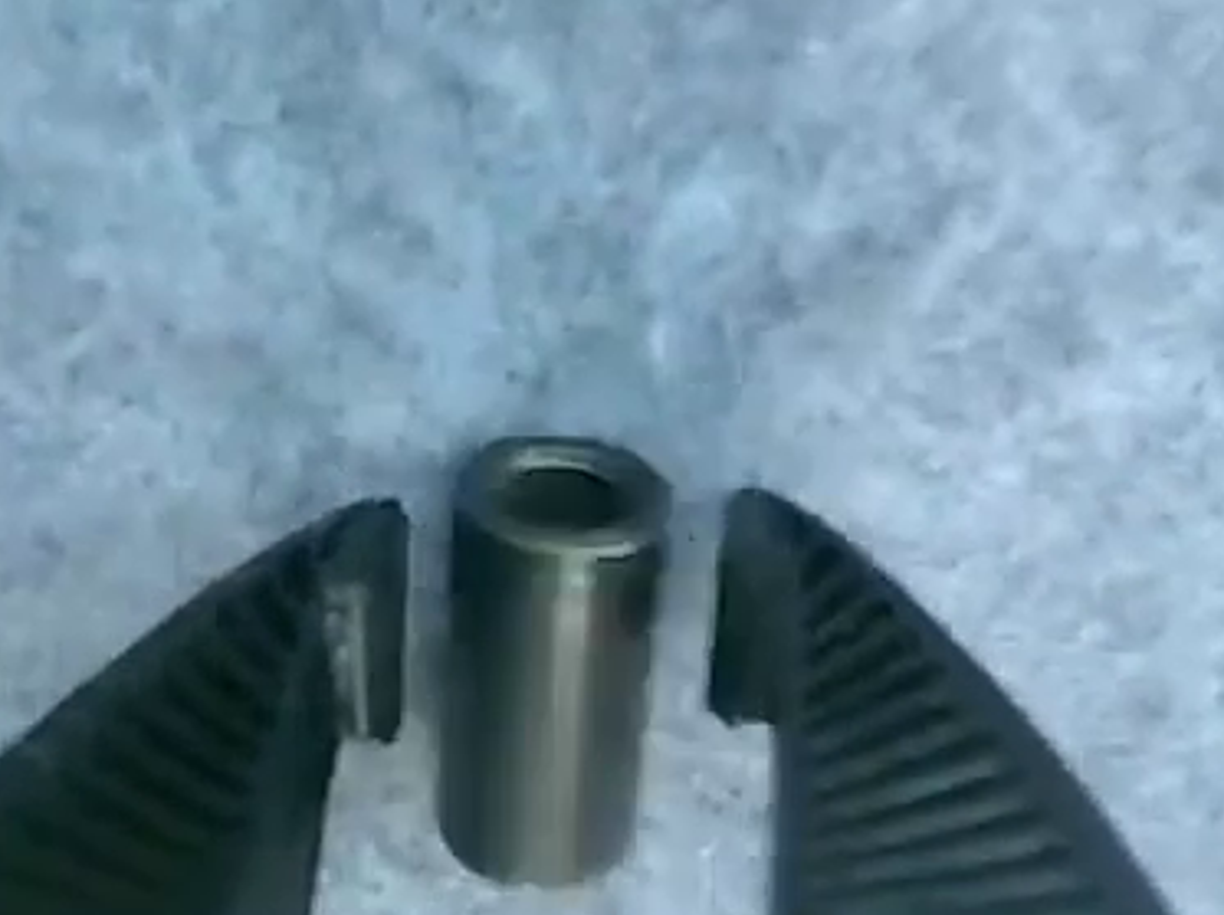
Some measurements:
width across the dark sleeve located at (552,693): 1.5 centimetres
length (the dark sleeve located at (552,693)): 3.4 centimetres
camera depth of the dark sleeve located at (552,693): 10.8 centimetres
